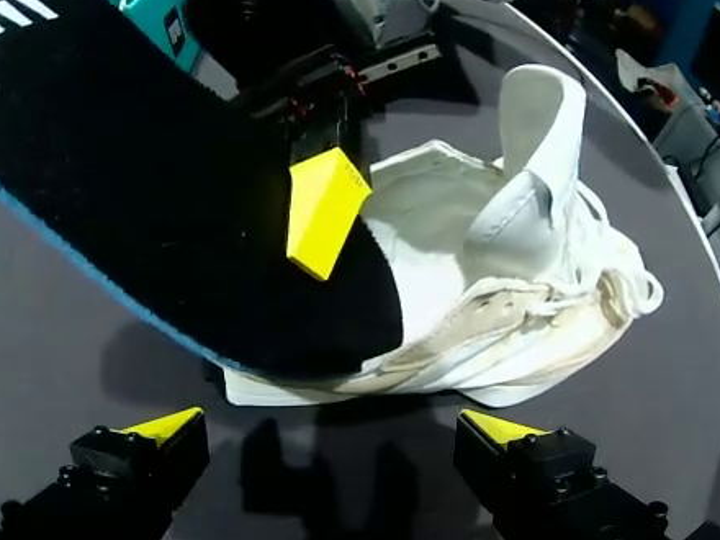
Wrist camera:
(1) What's the spatial distance between point (562, 36) and point (534, 385) (cm)?
Solution: Looks like 320.1 centimeters.
(2) What's the spatial distance between point (319, 436) and point (503, 405) (cm)?
Solution: Looks like 10.8 centimeters.
(3) What's the spatial distance between point (352, 108) and point (342, 491) (cm)?
Solution: Looks like 19.2 centimeters.
